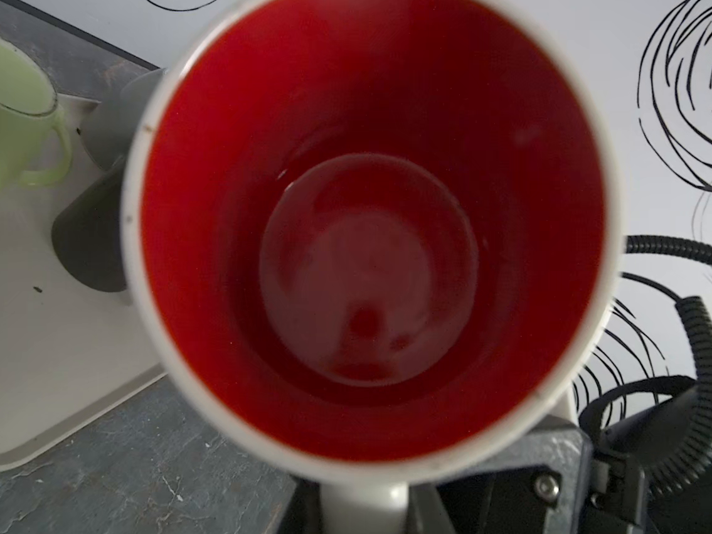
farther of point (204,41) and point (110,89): point (110,89)
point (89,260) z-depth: 34.0cm
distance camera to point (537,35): 7.0cm
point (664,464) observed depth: 16.9cm
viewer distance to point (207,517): 36.3cm
